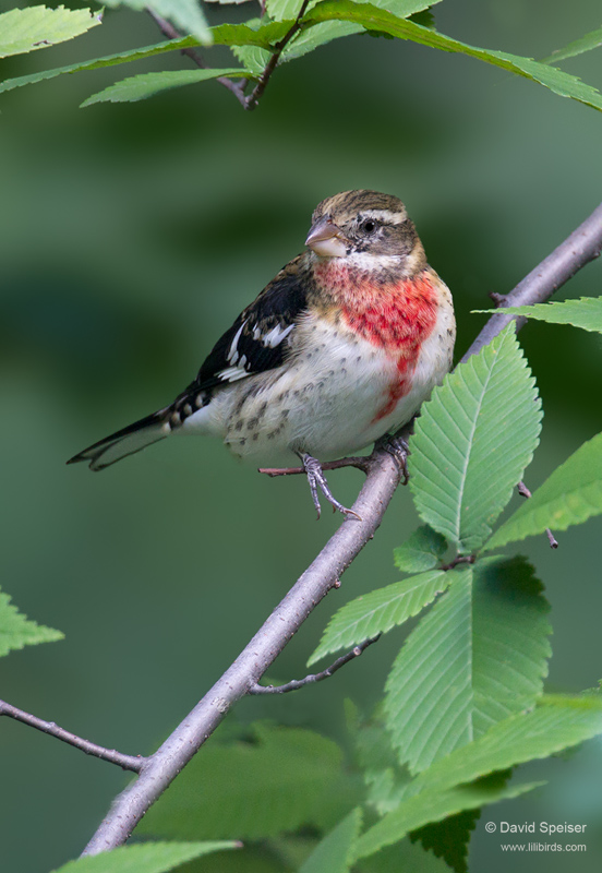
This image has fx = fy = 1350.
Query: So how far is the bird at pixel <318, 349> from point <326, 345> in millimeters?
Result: 3
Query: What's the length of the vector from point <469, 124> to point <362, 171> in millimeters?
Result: 42
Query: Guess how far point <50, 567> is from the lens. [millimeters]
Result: 504
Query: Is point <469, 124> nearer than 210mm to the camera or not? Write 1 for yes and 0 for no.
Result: 0
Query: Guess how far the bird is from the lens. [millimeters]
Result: 418
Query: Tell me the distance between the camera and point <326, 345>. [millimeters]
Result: 416
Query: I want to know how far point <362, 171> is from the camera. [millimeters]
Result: 490
